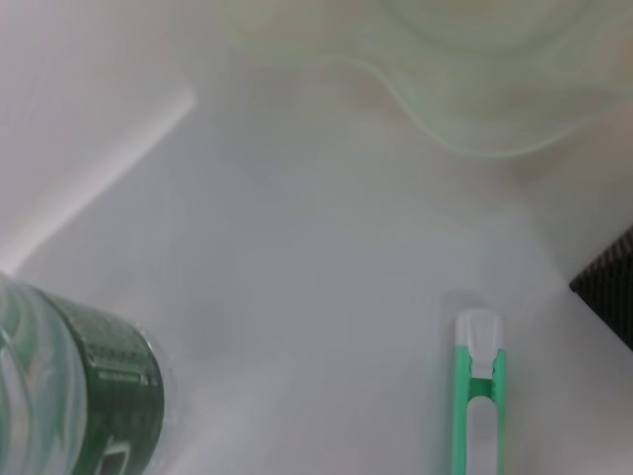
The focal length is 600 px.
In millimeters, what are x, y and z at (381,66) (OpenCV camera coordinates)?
(24, -64, 227)

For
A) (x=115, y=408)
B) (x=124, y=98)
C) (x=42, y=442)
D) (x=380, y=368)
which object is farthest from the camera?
(x=124, y=98)

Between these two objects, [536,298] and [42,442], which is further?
[536,298]

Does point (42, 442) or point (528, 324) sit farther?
point (528, 324)

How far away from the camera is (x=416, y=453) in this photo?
0.621 feet

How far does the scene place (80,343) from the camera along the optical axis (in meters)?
0.128

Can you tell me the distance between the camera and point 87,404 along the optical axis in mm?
121

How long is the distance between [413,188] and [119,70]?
0.121m

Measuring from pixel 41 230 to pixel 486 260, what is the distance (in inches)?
6.16

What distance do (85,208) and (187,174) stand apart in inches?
1.49

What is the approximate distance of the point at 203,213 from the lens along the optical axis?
215 mm

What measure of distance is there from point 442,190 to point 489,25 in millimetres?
68

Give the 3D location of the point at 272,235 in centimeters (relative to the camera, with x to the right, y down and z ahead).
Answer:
(-1.6, -0.1, 21.1)

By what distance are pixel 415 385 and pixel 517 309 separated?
0.139ft

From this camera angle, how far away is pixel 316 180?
0.216m

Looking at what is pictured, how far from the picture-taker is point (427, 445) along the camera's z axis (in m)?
0.190

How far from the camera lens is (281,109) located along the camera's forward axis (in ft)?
0.736

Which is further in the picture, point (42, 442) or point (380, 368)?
point (380, 368)

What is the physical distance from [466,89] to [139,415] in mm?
158

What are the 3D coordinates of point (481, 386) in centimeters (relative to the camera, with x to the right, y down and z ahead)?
(5.0, 4.5, 18.4)

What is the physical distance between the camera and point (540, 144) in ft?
0.706

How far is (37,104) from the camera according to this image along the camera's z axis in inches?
9.05

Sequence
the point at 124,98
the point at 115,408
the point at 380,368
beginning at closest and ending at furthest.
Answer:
1. the point at 115,408
2. the point at 380,368
3. the point at 124,98
